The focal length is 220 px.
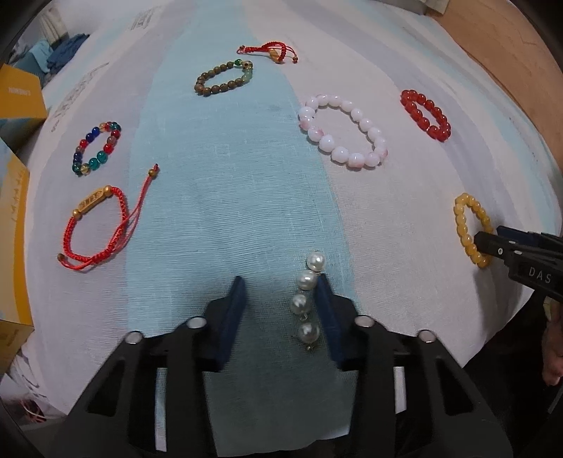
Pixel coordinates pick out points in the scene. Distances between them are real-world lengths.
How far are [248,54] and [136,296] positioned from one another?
0.28m

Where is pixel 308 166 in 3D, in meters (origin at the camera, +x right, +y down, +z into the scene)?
(0.019, -0.044, 0.141)

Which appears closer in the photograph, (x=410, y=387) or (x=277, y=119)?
(x=410, y=387)

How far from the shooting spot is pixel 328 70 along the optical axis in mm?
195

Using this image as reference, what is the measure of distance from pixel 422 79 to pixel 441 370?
1.268ft

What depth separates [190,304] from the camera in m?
0.11

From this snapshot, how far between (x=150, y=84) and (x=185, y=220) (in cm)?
20.4

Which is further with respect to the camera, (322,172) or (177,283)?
(322,172)

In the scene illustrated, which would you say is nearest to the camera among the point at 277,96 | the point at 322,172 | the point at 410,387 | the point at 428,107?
the point at 410,387

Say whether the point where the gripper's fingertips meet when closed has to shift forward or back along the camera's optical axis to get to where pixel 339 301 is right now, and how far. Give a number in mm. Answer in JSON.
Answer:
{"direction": "back", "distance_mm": 38}

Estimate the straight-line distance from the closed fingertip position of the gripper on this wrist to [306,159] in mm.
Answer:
87

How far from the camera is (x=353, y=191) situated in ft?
0.45

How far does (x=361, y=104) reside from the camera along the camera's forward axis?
6.83 inches

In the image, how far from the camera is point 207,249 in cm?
11.9

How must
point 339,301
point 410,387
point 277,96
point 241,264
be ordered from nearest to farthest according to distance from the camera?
point 410,387, point 339,301, point 241,264, point 277,96

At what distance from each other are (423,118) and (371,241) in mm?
166

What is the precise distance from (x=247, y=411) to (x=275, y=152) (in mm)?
164

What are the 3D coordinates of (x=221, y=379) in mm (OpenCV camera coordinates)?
(-32, 81, 95)

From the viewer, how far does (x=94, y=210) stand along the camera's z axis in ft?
0.39

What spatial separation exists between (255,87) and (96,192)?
16.5 centimetres

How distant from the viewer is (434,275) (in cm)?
12.2

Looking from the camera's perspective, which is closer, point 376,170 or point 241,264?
point 241,264

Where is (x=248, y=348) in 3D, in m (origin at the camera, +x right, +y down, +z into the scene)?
(-0.017, 0.062, 0.103)

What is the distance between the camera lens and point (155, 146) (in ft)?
0.46

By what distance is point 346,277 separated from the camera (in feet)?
0.39

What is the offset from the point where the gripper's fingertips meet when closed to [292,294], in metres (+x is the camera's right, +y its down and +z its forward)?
(0.007, -0.001, -0.017)

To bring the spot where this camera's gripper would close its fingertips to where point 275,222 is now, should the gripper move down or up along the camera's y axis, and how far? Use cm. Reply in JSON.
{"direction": "up", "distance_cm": 4.0}
